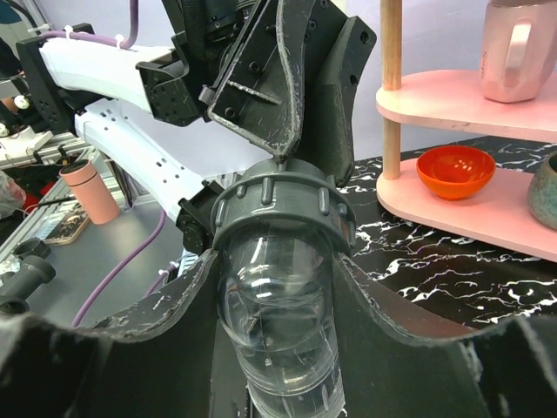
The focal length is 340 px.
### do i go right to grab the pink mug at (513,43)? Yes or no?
Yes

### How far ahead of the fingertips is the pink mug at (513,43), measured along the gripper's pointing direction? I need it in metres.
0.272

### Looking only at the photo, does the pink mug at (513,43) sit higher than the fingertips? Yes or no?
Yes

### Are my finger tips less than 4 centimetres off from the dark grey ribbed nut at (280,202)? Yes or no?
Yes

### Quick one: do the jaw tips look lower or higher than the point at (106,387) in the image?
Higher

